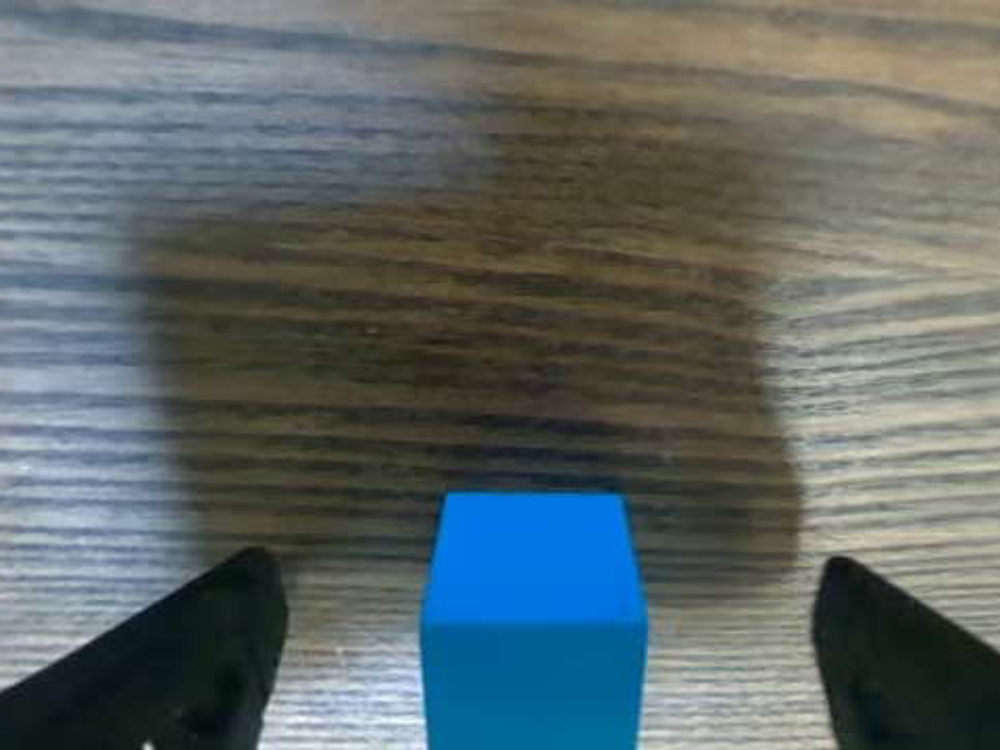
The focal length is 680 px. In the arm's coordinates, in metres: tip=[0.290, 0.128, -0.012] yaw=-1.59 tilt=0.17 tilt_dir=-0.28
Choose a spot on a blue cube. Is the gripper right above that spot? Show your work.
Blue cube: pixel (536, 623)
Going straight down, the gripper lands at: (546, 591)
Offset right in the image ≈ -0.001 m
Offset up in the image ≈ 0.013 m (as if seen from straight overhead; perspective puts the point's pixel below the landing spot)
Image right, in the arm's axes = (cos(yaw), sin(yaw)) = (cos(-1.59), sin(-1.59)) = (-0.019, -1.000)
Image up, in the arm's axes = (-sin(yaw), cos(yaw)) = (1.000, -0.019)
Move = offset right × image right + offset up × image up = -0.001 × (-0.019, -1.000) + 0.013 × (1.000, -0.019) = (0.013, 0.001) m
Target = tip + move = (0.290, 0.128) + (0.013, 0.001) = (0.303, 0.129) m
Distance to move = √(0.013² + 0.001²) = 0.013 m
Lined up (within 0.02 m)? 0.013 < 0.02, so yes
